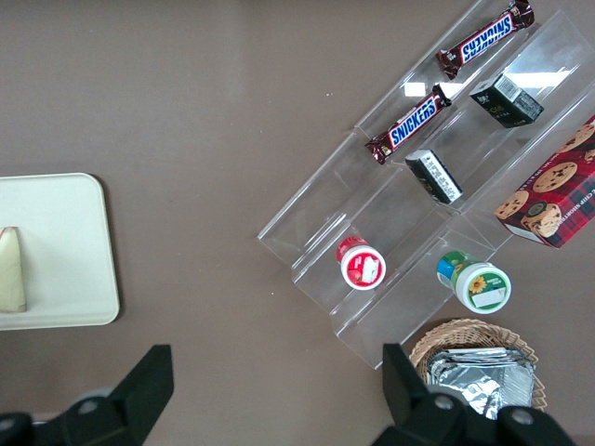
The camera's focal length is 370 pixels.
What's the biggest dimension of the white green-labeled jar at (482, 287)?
~0.088 m.

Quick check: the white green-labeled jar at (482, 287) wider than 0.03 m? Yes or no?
Yes.

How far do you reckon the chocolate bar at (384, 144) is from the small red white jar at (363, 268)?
~0.187 m.

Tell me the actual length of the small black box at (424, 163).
~0.077 m.

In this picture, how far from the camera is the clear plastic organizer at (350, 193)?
~0.594 m.

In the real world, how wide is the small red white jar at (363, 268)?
~0.045 m.

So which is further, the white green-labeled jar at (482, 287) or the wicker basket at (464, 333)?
The wicker basket.

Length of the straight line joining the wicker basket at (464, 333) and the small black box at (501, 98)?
~0.373 m.

